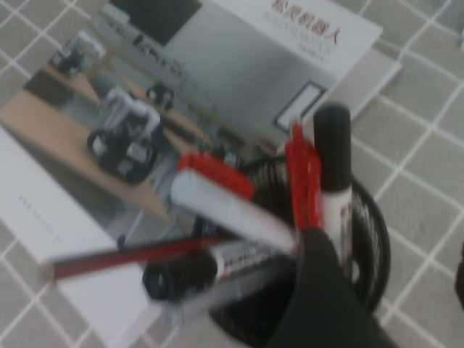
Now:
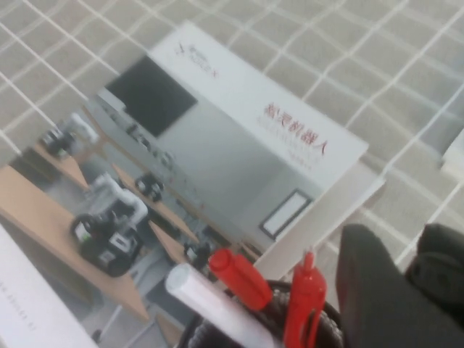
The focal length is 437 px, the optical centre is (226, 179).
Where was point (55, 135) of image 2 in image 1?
[64, 55]
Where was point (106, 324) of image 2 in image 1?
[130, 229]
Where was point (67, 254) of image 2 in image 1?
[88, 166]
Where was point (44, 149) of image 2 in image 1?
[55, 69]
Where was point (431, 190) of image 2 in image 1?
[452, 70]
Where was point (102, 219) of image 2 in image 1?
[116, 132]
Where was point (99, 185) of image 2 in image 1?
[111, 98]
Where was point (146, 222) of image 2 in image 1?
[160, 131]
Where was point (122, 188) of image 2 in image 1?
[134, 99]
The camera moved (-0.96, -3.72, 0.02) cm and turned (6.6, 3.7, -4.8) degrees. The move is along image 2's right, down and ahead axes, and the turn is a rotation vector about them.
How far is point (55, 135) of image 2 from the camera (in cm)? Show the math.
In image 1: (64, 55)
Lens distortion: small
Corrected for the turn = (64, 55) rotated by (-6.6, -3.7, 4.8) degrees = (45, 91)
Parallax in y = 91 - 135 = -44 px
Pixels from centre = 91 - 179 = -88 px
Depth = (focal length * move down - pixels from centre * move ahead) / parallax = (437 * (-3.72) - (-88) * 0.02) / (-44) = (-1625.64 - (-1.76)) / (-44) = -1623.88 / (-44) = 36.9 cm
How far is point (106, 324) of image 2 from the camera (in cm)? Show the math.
In image 1: (130, 229)
Lens distortion: small
Corrected for the turn = (130, 229) rotated by (-6.6, -3.7, 4.8) degrees = (92, 272)
Parallax in y = 272 - 324 = -52 px
Pixels from centre = 272 - 179 = 93 px
Depth = (focal length * move down - pixels from centre * move ahead) / parallax = (437 * (-3.72) - 93 * 0.02) / (-52) = (-1625.64 - 1.86) / (-52) = -1627.5 / (-52) = 31.3 cm
